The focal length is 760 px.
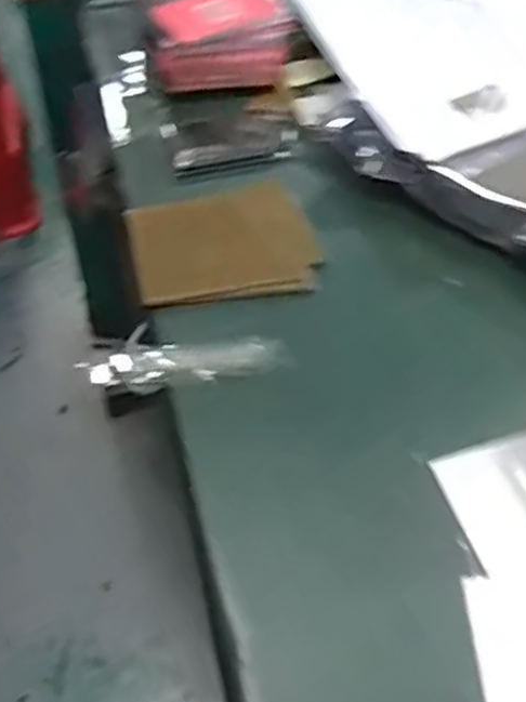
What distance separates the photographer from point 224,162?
52.5cm

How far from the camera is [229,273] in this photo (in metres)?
0.47

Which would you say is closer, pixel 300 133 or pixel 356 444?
pixel 356 444

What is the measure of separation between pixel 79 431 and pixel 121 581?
0.801 feet

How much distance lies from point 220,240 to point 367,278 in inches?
3.86

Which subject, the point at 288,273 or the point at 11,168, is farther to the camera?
the point at 11,168

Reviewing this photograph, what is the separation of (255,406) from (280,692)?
16.2 cm

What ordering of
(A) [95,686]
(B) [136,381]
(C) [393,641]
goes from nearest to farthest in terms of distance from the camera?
(B) [136,381], (C) [393,641], (A) [95,686]

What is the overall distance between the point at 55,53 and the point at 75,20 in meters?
0.05

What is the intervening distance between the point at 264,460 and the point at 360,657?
0.400ft

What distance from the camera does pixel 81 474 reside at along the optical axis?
3.847ft

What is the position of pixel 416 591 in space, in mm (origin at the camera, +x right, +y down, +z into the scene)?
(88, 137, 468)

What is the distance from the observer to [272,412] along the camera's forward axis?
469 millimetres

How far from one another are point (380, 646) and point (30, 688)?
71.7 cm

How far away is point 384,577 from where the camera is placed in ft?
1.55

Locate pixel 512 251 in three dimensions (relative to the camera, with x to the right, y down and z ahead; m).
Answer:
(0.153, -0.063, 0.470)

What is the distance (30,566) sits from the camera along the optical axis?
3.625 feet

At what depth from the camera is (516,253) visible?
469mm

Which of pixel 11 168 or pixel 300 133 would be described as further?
pixel 11 168

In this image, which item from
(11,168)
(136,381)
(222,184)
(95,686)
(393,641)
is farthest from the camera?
(11,168)

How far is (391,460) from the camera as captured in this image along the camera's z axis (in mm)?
473

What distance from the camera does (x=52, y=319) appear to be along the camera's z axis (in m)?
1.30

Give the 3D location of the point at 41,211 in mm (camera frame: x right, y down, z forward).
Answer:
(-433, -274, 1436)
